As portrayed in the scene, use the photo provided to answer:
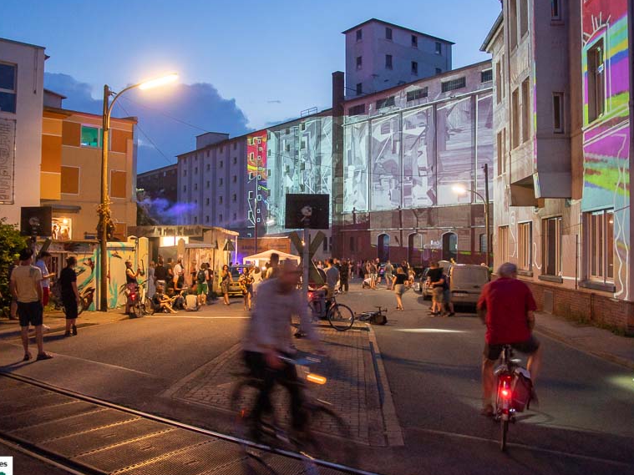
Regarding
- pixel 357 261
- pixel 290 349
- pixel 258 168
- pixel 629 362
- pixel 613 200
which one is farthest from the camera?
pixel 258 168

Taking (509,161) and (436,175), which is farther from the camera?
(436,175)

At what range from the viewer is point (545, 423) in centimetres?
693

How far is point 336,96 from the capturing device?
6464 cm

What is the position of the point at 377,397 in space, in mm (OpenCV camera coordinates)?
(752, 2002, 7867)

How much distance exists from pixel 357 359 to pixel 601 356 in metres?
4.93

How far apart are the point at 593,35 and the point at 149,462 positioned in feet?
52.8

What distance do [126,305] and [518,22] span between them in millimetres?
16478

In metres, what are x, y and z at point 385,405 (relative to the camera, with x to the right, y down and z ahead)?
(0.82, 2.01, 7.56)

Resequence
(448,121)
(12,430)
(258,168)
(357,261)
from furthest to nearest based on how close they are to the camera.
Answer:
(258,168), (357,261), (448,121), (12,430)

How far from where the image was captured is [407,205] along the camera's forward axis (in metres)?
55.0

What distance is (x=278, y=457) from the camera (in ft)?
18.3

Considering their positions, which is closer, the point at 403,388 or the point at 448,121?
the point at 403,388

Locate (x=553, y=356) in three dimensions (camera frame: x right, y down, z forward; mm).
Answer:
(4601, 2307, 12186)

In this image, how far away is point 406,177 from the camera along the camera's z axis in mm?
54836

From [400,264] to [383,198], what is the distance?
328 inches

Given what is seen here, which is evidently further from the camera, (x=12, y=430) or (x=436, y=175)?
(x=436, y=175)

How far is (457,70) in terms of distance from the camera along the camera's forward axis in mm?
50311

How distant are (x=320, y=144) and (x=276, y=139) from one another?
8.28m

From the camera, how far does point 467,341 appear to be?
47.0 feet

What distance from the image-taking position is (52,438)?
19.8 ft

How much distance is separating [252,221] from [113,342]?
2343 inches

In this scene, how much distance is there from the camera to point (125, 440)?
6017 millimetres
